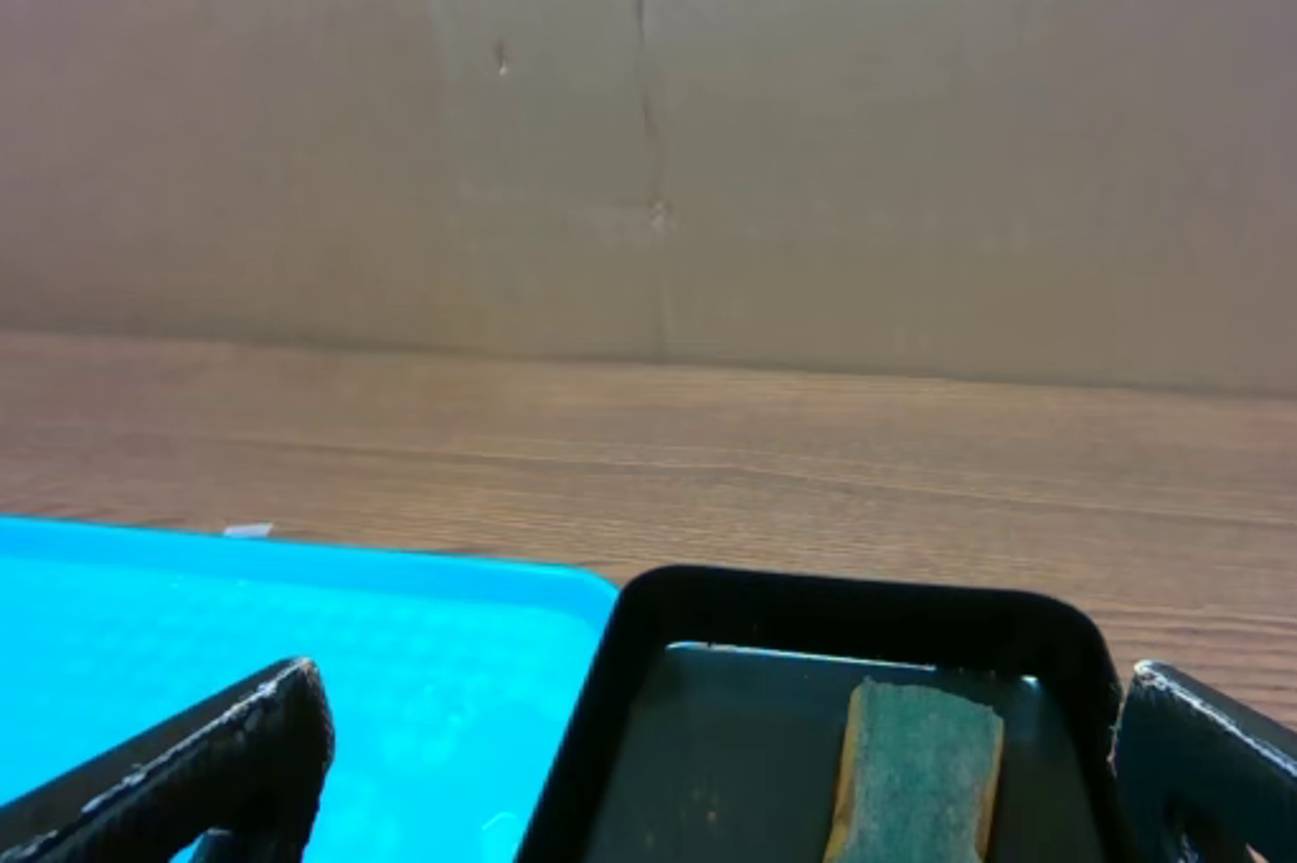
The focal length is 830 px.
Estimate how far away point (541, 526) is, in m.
0.459
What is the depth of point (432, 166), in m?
0.627
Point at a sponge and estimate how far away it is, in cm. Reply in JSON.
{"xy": [915, 760], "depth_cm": 27.5}
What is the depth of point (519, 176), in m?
0.619
